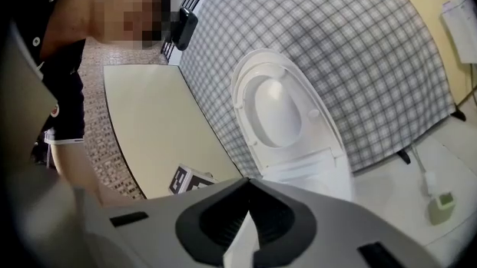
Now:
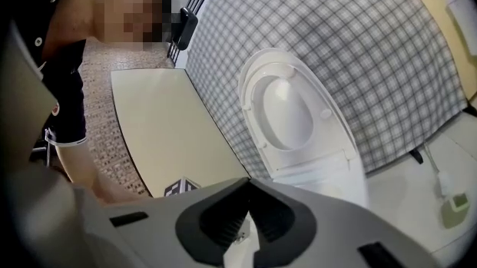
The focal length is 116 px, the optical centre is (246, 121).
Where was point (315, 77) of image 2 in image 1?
[305, 79]
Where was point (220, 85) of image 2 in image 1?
[213, 83]
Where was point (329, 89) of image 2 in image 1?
[319, 90]
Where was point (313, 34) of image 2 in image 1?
[306, 37]
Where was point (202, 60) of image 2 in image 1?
[196, 57]
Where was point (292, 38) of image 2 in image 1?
[285, 39]
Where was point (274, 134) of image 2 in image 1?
[265, 132]
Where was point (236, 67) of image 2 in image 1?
[230, 66]
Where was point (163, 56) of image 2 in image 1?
[156, 52]
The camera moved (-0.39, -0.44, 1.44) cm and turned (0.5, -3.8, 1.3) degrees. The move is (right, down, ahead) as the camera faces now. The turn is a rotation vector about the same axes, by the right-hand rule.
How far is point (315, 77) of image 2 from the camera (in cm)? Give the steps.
Same point in image 1: (305, 79)
Lens distortion: too large to triangulate
Estimated depth ≈ 34.6 cm
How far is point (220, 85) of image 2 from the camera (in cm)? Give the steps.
Same point in image 1: (213, 83)
Lens distortion: small
Corrected for the turn = (213, 83) rotated by (-0.5, 3.8, -1.3) degrees = (220, 85)
Disparity in x = 220 - 220 = 0 px, too small to triangulate
Estimated depth ≈ 97.1 cm
